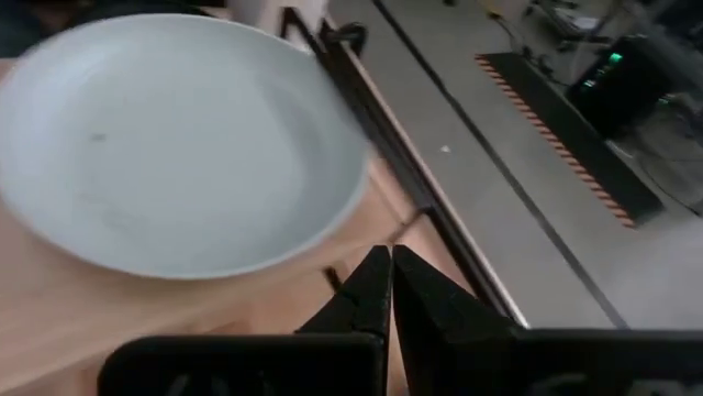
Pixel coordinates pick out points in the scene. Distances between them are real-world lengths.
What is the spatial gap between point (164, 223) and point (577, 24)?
365.4 centimetres

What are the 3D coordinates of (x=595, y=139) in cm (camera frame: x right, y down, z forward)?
(155.6, -38.5, 230.9)

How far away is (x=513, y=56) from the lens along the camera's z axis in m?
2.605

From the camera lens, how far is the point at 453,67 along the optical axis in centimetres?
226.2

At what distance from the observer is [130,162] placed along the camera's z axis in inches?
7.87

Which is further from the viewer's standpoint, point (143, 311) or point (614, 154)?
point (614, 154)

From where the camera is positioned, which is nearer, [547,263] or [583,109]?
[547,263]

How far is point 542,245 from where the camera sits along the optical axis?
5.403ft

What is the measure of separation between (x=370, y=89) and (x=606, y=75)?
2.491m

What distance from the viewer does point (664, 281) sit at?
1.759m

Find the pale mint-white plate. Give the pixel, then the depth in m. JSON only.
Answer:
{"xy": [176, 143], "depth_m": 0.215}

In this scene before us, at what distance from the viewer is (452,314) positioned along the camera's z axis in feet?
0.212

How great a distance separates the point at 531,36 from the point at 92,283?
134.45 inches

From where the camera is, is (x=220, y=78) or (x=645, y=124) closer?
(x=220, y=78)

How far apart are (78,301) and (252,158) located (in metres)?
0.114

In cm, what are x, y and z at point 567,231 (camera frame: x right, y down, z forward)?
(103.2, 16.6, 174.4)

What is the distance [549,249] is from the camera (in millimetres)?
1650

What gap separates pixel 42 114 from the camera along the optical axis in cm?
18.6
